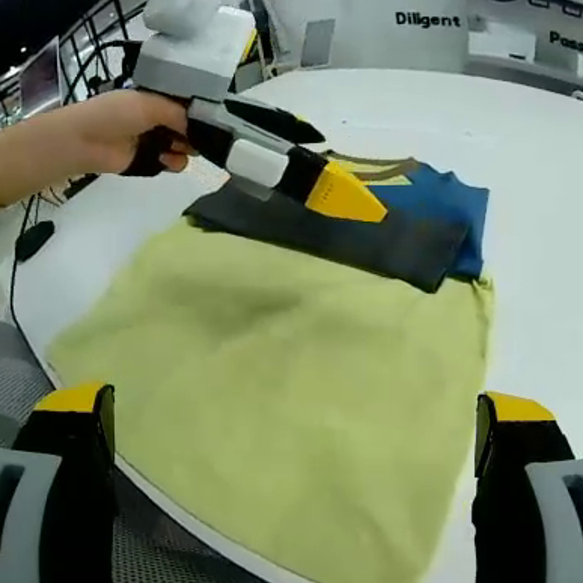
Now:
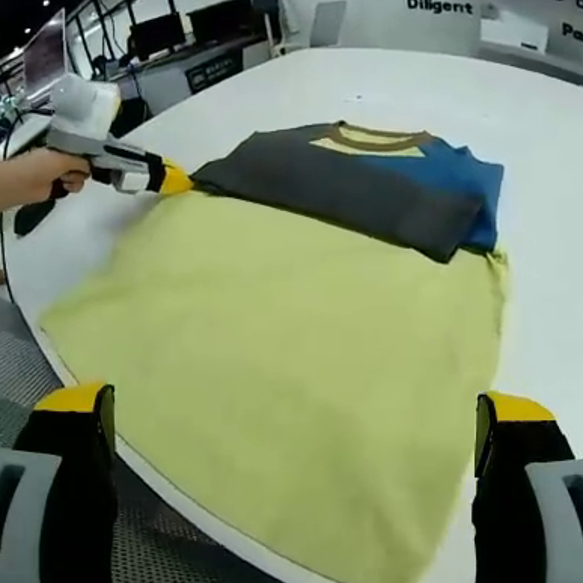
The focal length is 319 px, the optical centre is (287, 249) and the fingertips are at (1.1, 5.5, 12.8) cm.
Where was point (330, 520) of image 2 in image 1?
[327, 531]
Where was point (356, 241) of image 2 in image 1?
[345, 273]
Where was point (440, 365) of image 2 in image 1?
[427, 389]
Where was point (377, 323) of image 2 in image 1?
[366, 351]
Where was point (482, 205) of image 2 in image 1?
[468, 232]
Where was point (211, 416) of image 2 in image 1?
[210, 440]
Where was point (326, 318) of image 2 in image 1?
[317, 347]
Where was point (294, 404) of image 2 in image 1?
[290, 426]
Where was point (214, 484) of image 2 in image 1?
[215, 501]
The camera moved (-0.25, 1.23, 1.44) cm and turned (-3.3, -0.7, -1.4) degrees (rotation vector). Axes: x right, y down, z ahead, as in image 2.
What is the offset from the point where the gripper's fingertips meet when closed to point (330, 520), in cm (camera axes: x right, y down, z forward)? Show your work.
In image 1: (327, 531)
Lens distortion: too large to triangulate
Depth by eye ≈ 11.4 cm
Right of the camera ≈ 2.1 cm
Down from the camera ≈ 13.4 cm
Offset = (right, down, depth) - fingertips = (2.1, 13.4, 11.4) - (1.1, 5.5, 12.8) = (1.0, 7.9, -1.4) cm
Between the fingers? no
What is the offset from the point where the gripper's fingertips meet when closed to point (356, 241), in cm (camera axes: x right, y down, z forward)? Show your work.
In image 1: (345, 273)
Lens distortion: small
Corrected for the turn = (345, 273) rotated by (3.3, 0.7, 1.4) degrees = (348, 256)
Shift in y = 256 - 241 = 15 px
Pixels from centre = 256 - 249 = 7 px
Depth = (focal length × move down - pixels from centre × move ahead) / shift = (319 × 1.23 - 7 × 1.44) / 15 = (392.37 - 10.08) / 15 = 382.29 / 15 = 25.5 cm
Right of the camera = (x - centre x) × depth / focal length = (356 - 287) × 25.5 / 319 = 5.5 cm
Down from the camera = (y - centre y) × depth / focal length = (241 - 249) × 25.5 / 319 = -0.6 cm
Offset = (right, down, depth) - fingertips = (5.5, -0.6, 25.5) - (1.1, 5.5, 12.8) = (4.4, -6.1, 12.7) cm
Between the fingers? no
